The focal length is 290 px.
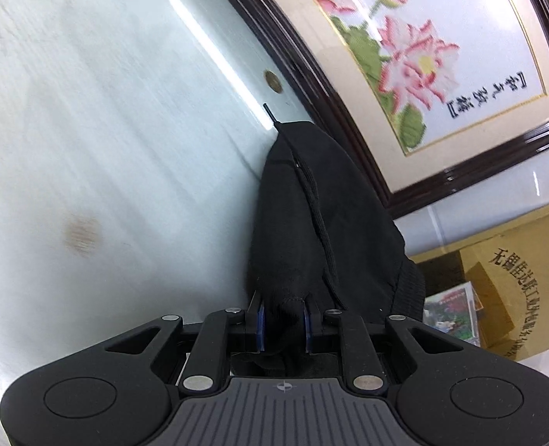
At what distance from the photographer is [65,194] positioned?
5.20 inches

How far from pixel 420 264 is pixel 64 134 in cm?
58.6

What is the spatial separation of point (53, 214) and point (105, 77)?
0.108m

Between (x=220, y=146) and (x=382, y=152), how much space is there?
26.1cm

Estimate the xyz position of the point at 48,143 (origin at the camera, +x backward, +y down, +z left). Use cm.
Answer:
(-12.7, -4.7, 13.3)

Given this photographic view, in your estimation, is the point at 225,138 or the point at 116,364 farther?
the point at 225,138

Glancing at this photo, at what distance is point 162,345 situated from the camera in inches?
2.95

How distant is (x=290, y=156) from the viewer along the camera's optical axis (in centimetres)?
22.3

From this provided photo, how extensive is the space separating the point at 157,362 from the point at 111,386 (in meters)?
0.017

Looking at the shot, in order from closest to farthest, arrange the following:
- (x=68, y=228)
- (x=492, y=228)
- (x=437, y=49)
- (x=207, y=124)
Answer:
1. (x=68, y=228)
2. (x=207, y=124)
3. (x=437, y=49)
4. (x=492, y=228)

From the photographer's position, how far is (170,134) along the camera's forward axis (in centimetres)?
20.4

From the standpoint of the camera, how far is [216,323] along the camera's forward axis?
93 millimetres

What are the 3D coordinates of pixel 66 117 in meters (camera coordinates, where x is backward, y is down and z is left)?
(-0.138, -0.066, 0.130)

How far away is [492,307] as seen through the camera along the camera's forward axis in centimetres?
52.2

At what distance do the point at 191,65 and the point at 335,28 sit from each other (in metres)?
0.209

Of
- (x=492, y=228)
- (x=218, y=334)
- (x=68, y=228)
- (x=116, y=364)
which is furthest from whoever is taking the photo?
(x=492, y=228)

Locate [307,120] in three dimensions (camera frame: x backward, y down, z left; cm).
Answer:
(-38.6, -14.3, -4.5)

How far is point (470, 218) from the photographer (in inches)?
18.76

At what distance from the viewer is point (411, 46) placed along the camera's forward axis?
0.308m

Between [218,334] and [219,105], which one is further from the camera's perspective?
[219,105]

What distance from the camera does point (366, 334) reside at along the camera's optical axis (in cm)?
8.2

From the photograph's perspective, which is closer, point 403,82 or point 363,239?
point 363,239

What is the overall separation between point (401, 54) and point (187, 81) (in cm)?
28.2
